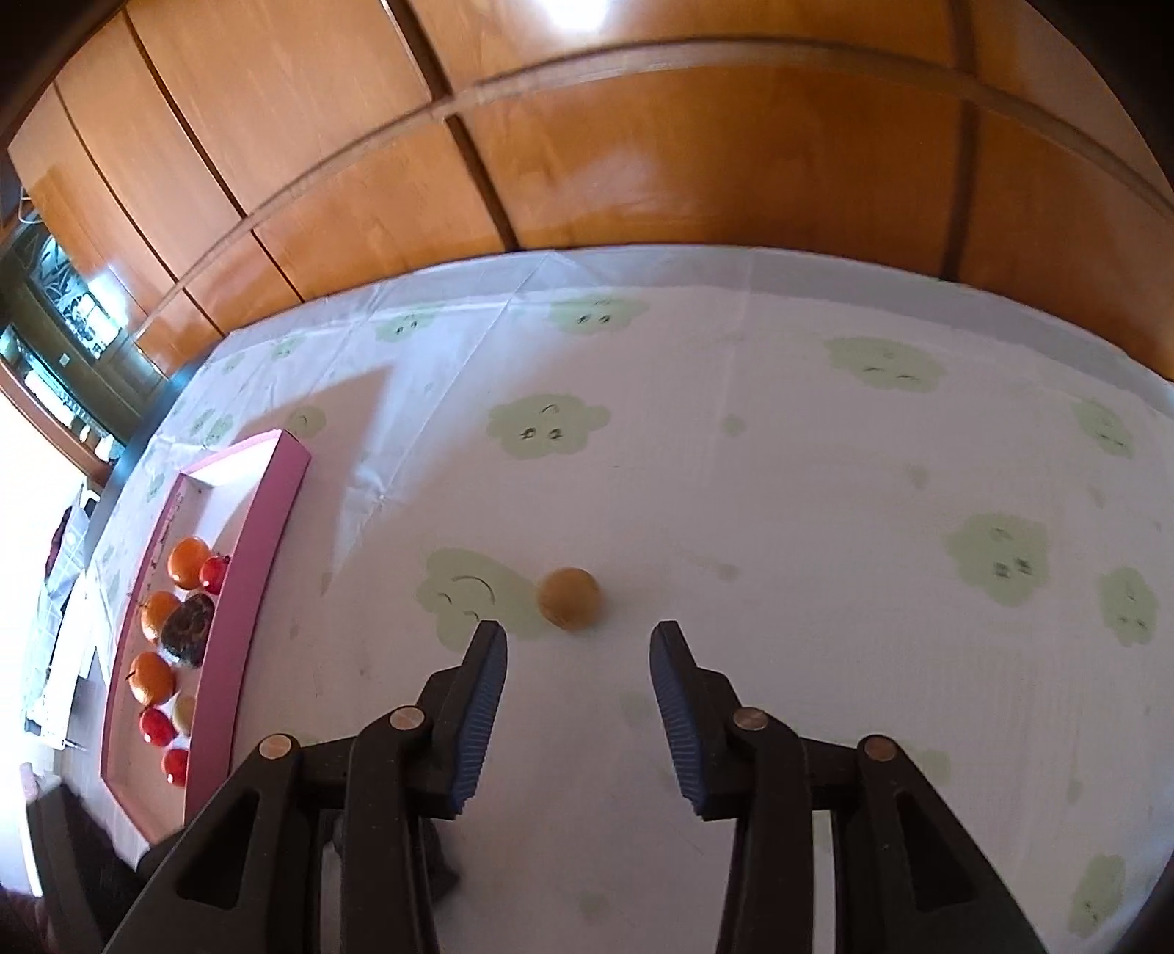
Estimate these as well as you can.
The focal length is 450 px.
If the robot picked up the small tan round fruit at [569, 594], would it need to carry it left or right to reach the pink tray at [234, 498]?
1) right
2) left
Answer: 2
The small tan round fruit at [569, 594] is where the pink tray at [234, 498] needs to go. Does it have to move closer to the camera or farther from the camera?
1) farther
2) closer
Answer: 2
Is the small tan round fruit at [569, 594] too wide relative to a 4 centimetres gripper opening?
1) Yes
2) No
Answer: 2
